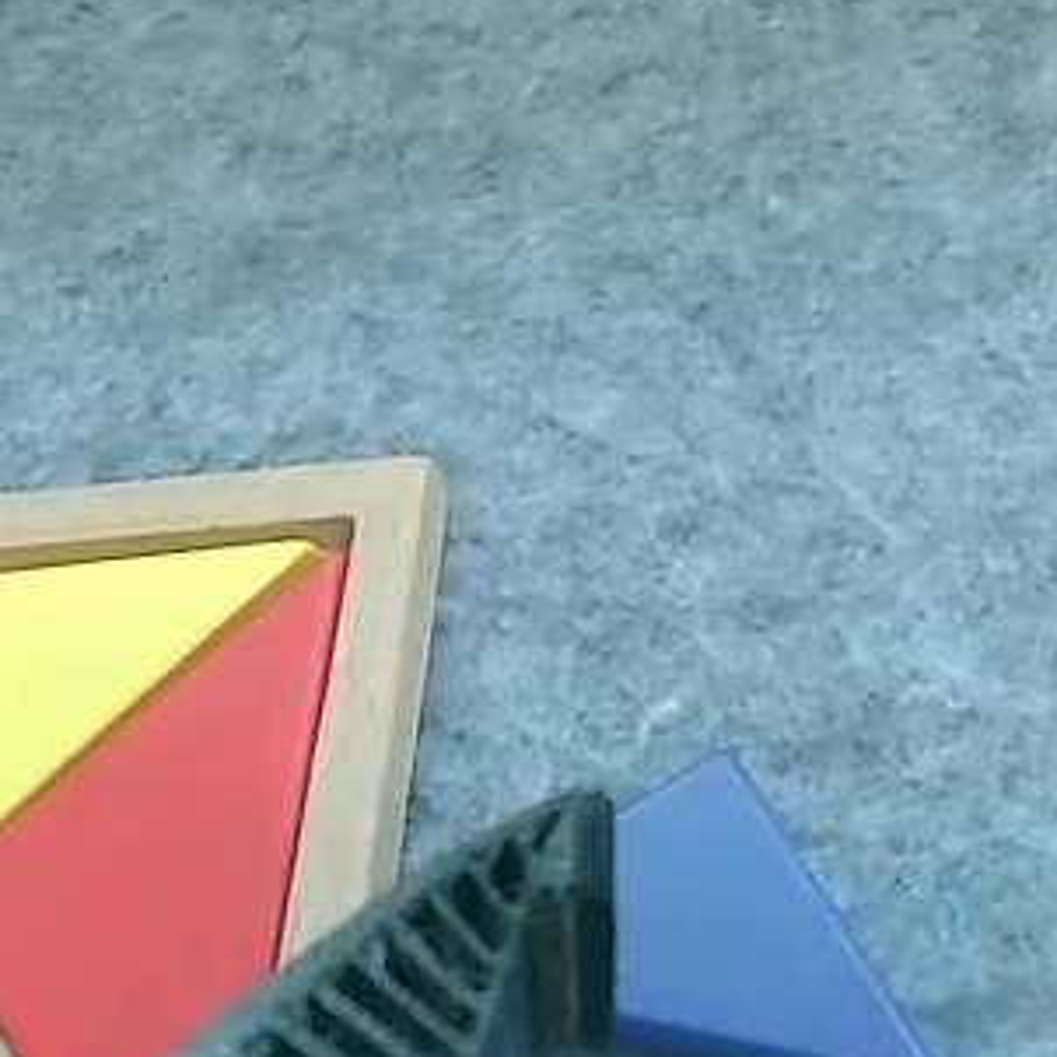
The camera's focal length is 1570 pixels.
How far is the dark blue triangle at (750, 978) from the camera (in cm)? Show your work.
True span: about 2.5 cm
Edges: (645, 1045), (840, 922)
Span in pixels = sqrt((840 - 645)^2 + (1045 - 922)^2) = 231 px
Distance = focal length * true span / span in pixels = 1570 * 2.5 / 231 = 17.0 cm
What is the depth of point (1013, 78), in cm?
24.9
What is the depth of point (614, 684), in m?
0.20
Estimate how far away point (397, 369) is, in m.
0.24
